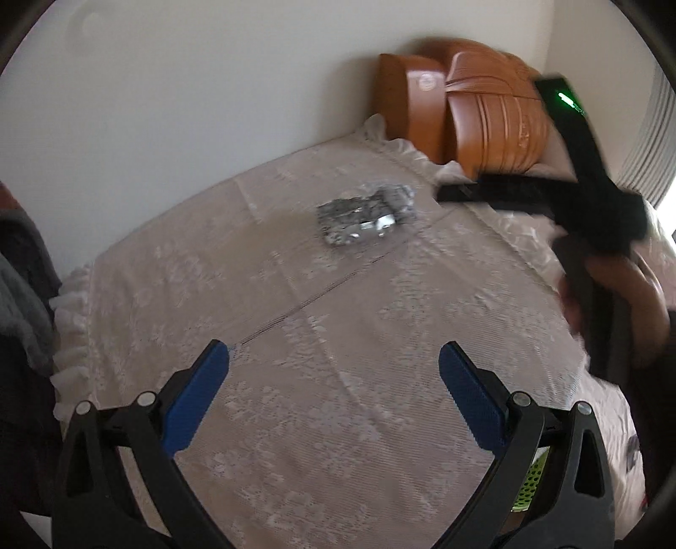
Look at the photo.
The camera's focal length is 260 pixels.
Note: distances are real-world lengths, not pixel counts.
measured distance the spot at (473, 154) to the spot at (132, 162): 74.8 centimeters.
lens-to-orange-brown wooden headboard distance: 49.5 centimeters.
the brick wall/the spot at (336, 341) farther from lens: Brick wall not found.
lens-to-spot at (477, 137) distance: 53.9 centimeters.
the white wall seen at (191, 84) depth (from camera): 26.5 centimeters.
